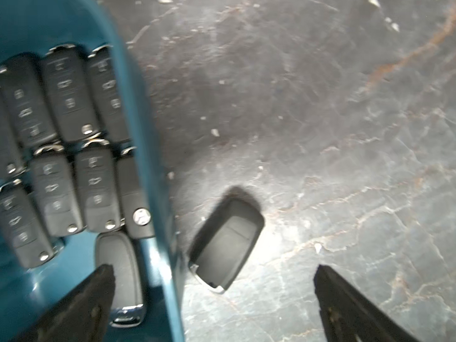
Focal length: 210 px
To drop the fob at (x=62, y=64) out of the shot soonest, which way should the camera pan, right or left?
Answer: Right.
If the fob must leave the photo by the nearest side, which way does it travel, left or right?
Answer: Left.
